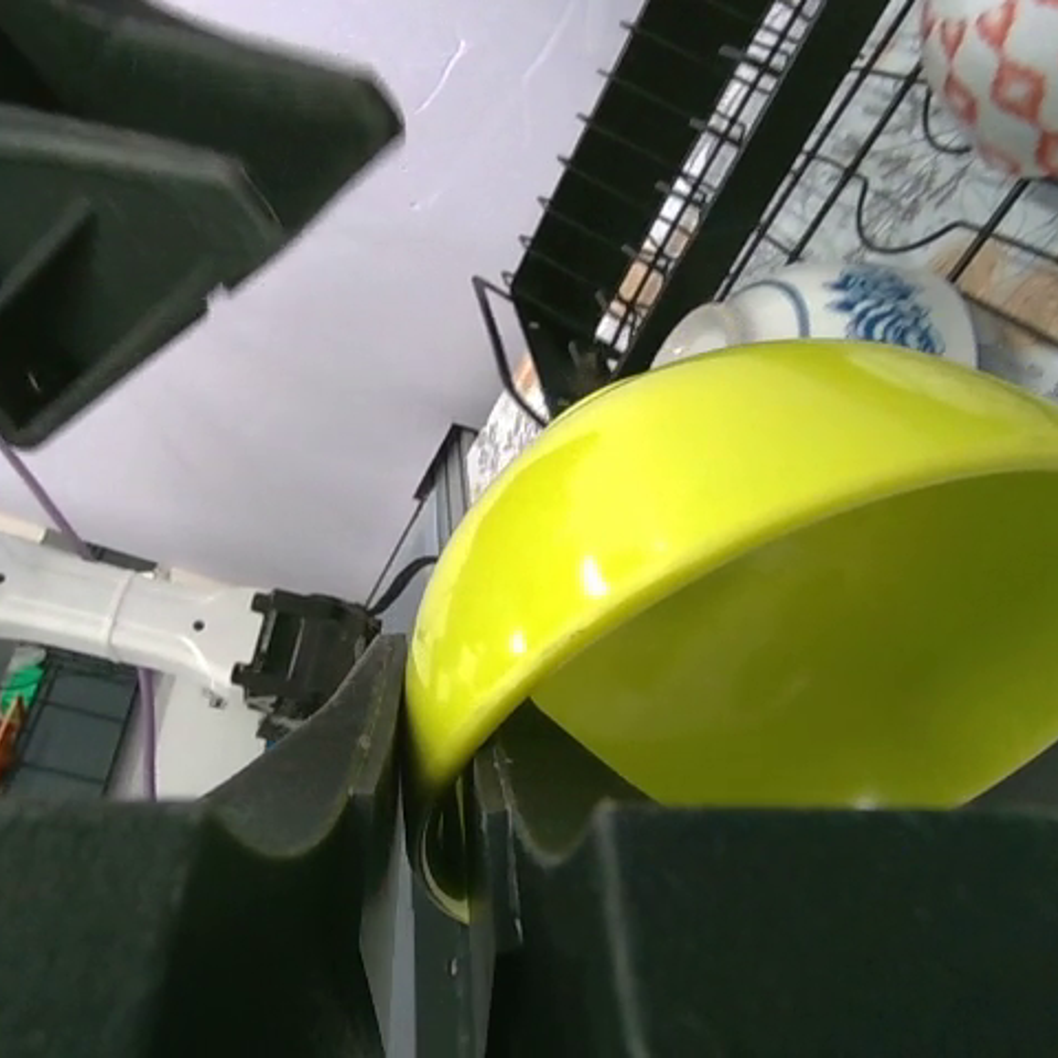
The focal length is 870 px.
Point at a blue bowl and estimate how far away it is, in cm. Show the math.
Pixel: (840, 309)
Endpoints: (691, 314), (970, 314)
Size in pixels = 970 − 691 = 279 px
Actual size ≈ 8.0 cm
Depth = focal length × actual size / size in pixels = 870 × 8.0 / 279 = 24.9 cm
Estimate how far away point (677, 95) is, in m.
0.44
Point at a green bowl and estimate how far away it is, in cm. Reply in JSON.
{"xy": [774, 574], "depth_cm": 15.7}
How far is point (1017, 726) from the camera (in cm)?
14.7
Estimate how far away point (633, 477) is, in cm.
9.2
